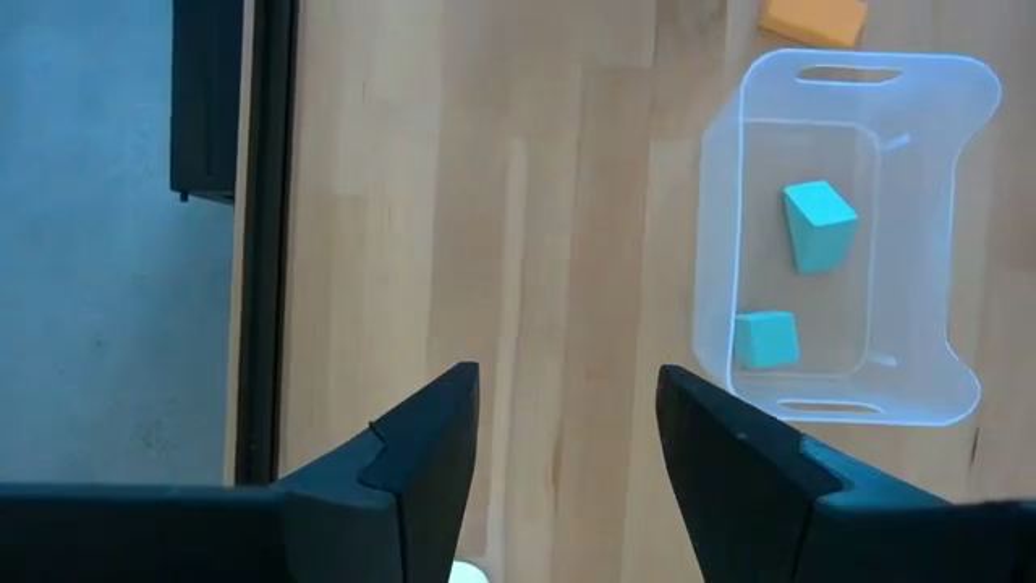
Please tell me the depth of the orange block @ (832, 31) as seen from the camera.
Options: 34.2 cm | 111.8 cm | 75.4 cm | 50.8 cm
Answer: 34.2 cm
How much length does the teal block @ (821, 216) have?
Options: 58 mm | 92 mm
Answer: 58 mm
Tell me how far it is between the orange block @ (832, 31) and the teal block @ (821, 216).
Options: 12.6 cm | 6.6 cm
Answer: 12.6 cm
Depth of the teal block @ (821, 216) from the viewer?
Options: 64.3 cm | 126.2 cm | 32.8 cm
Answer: 32.8 cm
